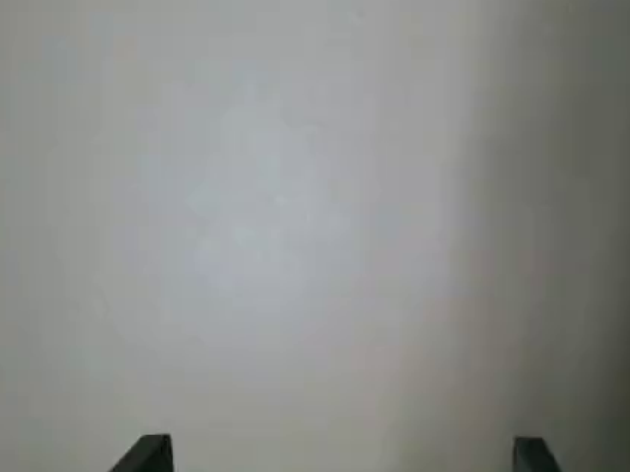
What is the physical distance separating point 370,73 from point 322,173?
10.4cm

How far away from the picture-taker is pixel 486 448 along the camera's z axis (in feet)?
2.032

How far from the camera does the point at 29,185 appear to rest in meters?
0.616

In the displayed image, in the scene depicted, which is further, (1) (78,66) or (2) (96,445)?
(2) (96,445)

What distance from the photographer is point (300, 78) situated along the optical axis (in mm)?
552

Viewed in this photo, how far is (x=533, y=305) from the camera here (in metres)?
0.573

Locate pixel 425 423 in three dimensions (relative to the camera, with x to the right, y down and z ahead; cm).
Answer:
(12.2, 20.8, 62.2)

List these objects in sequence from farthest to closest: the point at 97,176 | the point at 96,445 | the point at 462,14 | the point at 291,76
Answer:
the point at 96,445 → the point at 97,176 → the point at 291,76 → the point at 462,14

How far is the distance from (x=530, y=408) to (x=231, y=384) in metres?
0.329

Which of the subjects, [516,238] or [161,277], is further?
[161,277]

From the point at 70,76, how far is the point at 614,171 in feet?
1.734

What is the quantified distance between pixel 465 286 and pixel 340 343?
14.5 centimetres

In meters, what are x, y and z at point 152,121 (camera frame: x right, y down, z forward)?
(-0.155, -0.110, 0.582)

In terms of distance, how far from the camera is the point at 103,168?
1.971 ft

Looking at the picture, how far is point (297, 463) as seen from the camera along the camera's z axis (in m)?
0.656

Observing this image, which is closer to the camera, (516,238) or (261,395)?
(516,238)

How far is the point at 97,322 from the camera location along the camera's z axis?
25.40 inches

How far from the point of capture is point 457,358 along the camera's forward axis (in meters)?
0.598

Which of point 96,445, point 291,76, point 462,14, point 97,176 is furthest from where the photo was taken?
point 96,445

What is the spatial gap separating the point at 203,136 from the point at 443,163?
233 mm

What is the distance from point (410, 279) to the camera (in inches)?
23.01

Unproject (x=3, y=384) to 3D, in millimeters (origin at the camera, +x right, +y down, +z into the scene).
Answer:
(-348, 168, 681)

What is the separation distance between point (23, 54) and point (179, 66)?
0.493 feet
